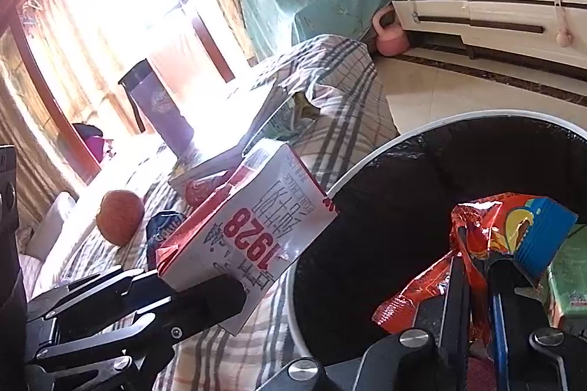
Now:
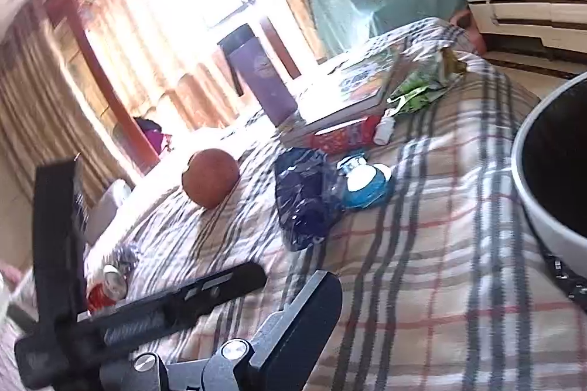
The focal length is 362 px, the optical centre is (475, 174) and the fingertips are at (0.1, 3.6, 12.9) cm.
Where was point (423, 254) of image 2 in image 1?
[241, 328]
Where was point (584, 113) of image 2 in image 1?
[395, 180]
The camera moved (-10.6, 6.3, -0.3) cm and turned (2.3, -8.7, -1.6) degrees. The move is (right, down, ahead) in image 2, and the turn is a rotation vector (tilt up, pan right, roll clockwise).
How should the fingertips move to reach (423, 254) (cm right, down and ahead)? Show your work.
In image 1: (241, 328)
Lens distortion: too large to triangulate
Depth ≈ 22.3 cm
Right of the camera ≈ -3.2 cm
Down from the camera ≈ 5.1 cm
Offset = (right, down, depth) - fingertips = (-3.2, 5.1, 22.3) - (0.1, 3.6, 12.9) = (-3.3, 1.5, 9.4) cm
If I closed now, would that point be between the fingertips? no
